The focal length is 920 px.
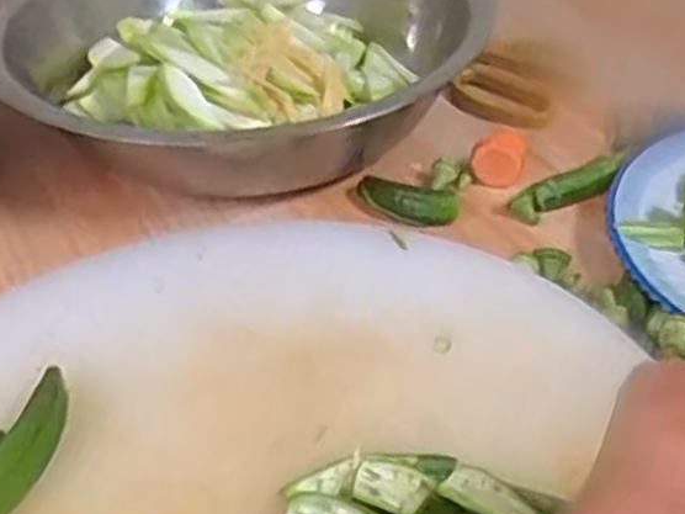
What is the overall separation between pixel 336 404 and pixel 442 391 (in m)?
0.051

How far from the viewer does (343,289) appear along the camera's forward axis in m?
0.500

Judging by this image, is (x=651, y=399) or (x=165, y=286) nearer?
(x=651, y=399)

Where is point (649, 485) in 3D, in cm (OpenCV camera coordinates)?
(8.1, 6.0, 23.9)

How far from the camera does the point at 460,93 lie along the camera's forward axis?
68.0 centimetres

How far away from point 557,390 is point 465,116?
0.963ft

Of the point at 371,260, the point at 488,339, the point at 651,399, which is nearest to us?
the point at 651,399

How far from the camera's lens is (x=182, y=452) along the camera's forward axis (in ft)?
1.422

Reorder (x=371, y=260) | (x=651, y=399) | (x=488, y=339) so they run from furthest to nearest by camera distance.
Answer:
1. (x=371, y=260)
2. (x=488, y=339)
3. (x=651, y=399)

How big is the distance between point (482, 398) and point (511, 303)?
0.059m

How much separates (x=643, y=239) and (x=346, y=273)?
0.577 ft

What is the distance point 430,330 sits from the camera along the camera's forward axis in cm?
46.9

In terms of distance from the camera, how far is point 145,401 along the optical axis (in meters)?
0.456

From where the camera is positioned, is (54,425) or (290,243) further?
(290,243)

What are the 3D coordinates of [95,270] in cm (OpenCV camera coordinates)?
(-13.2, 0.6, 52.0)

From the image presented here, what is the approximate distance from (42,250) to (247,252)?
144 mm

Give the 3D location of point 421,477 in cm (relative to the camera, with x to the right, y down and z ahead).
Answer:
(3.4, 9.2, 39.1)

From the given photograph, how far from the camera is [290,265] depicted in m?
0.517

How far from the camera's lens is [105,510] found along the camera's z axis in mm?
414

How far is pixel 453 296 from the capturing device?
0.483 m

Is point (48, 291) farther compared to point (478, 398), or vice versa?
point (48, 291)

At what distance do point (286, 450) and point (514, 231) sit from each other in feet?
0.730

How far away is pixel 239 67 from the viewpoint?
59.4 cm
